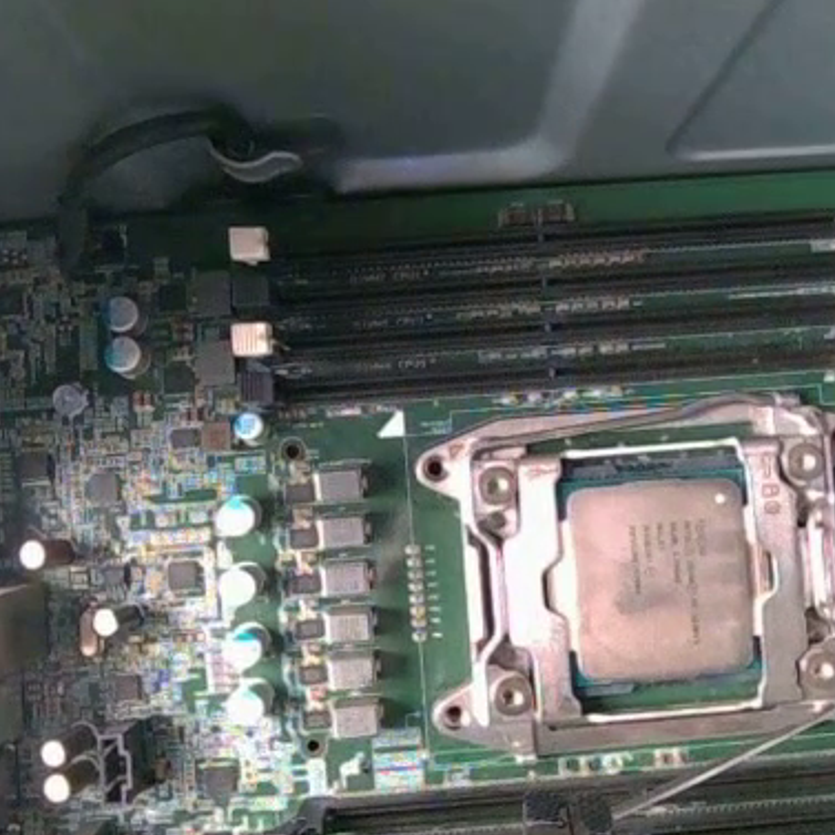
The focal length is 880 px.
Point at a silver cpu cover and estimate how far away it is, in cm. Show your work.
Location: (621, 574)
Edge pixels: (634, 410), (664, 740)
Apparent size = sqrt((664 - 634)**2 + (740 - 410)**2) = 331 px
True size ~ 7.5 cm
Depth = focal length * true size / apparent size = 880 * 7.5 / 331 = 19.9 cm
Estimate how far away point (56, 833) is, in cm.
19.3
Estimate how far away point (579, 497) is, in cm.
19.2
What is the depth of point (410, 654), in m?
0.198
